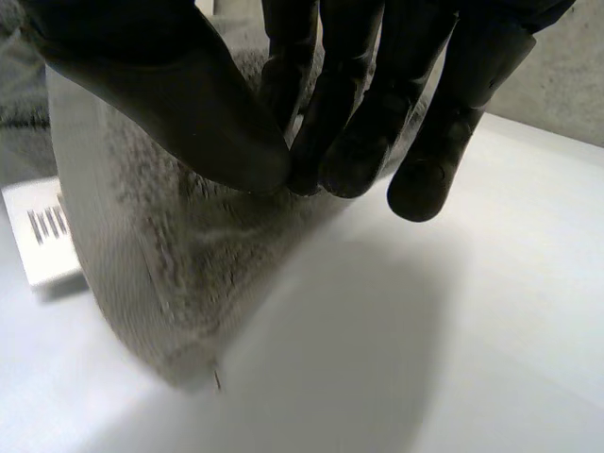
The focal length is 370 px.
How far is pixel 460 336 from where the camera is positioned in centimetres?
20.0

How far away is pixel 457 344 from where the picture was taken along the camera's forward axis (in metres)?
0.195

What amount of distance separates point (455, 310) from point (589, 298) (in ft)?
0.311

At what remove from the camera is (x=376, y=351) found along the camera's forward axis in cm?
18.6

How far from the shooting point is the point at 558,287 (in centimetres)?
23.6

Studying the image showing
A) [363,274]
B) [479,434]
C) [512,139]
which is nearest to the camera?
[479,434]

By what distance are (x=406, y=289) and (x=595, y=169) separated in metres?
0.350

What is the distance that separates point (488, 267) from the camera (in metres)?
0.243

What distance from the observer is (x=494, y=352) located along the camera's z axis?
0.195 metres

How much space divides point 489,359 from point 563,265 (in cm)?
11.2

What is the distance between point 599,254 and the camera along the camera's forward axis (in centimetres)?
26.6

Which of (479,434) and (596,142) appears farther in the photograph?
(596,142)

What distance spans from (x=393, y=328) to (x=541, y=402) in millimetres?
76

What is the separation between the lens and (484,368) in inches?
7.35

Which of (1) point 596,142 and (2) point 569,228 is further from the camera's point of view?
(1) point 596,142

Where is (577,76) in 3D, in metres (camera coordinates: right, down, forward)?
(0.386, -0.203, 0.511)

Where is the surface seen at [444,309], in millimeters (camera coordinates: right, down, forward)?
(83, 49, 212)

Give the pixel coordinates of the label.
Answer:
[41,242]
